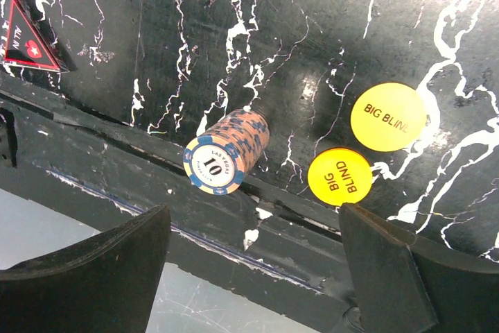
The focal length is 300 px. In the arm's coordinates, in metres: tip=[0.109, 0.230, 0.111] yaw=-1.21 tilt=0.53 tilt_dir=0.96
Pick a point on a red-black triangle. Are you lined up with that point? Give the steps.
Red-black triangle: at (27, 52)
Going straight down, the gripper lands at: (295, 142)
Error right in the picture ≈ -0.237 m
Error up in the picture ≈ 0.063 m
Picture right, in the arm's axes = (cos(yaw), sin(yaw)) = (cos(-1.21), sin(-1.21)) = (0.353, -0.936)
Picture up, in the arm's axes = (-sin(yaw), cos(yaw)) = (0.936, 0.353)
Move = error right × picture right + error up × picture up = -0.237 × (0.353, -0.936) + 0.063 × (0.936, 0.353) = (-0.025, 0.244) m
Goal = tip + move = (0.109, 0.230) + (-0.025, 0.244) = (0.084, 0.474) m
Distance to move = √((-0.025)² + 0.244²) = 0.245 m
Lined up (within 0.02 m)? 0.245 ≥ 0.02, so no
